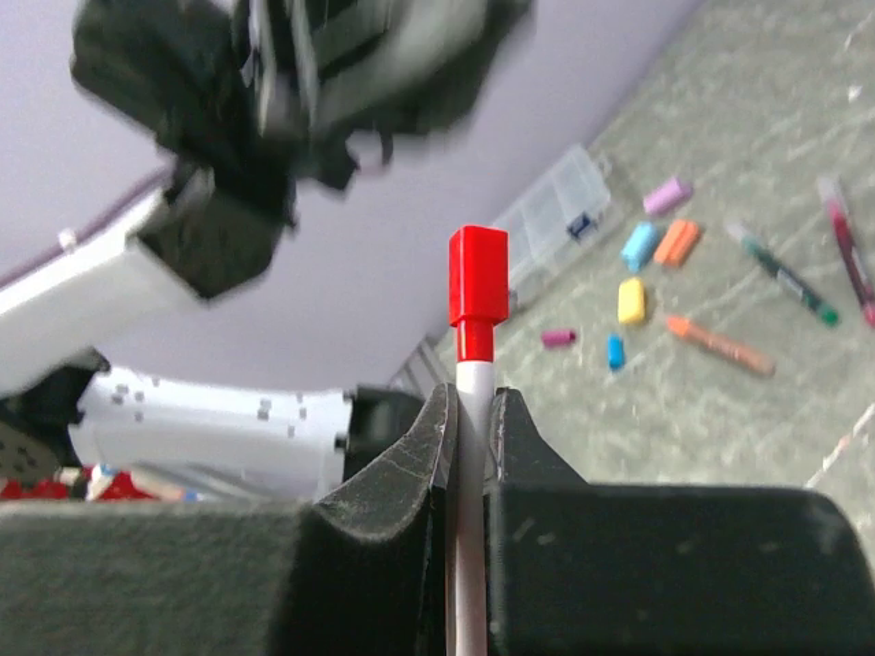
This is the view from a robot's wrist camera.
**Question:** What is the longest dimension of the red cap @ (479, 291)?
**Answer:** 1.3 inches

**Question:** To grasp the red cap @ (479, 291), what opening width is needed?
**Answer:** 0.6 inches

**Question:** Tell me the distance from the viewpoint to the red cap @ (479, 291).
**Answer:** 5.6 inches

